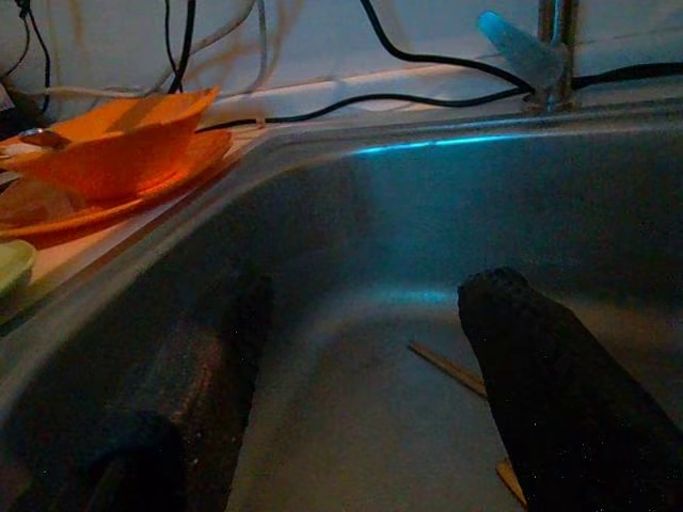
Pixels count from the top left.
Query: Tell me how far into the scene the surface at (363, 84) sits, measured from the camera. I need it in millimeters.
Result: 420 mm
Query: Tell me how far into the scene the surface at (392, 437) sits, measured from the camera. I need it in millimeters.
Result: 316 mm
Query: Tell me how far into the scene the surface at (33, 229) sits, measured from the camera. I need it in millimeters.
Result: 297 mm
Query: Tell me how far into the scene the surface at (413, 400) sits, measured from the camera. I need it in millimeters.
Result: 340 mm
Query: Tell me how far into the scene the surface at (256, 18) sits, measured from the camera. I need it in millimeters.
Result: 419 mm
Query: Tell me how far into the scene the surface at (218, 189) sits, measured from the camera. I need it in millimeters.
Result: 335 mm
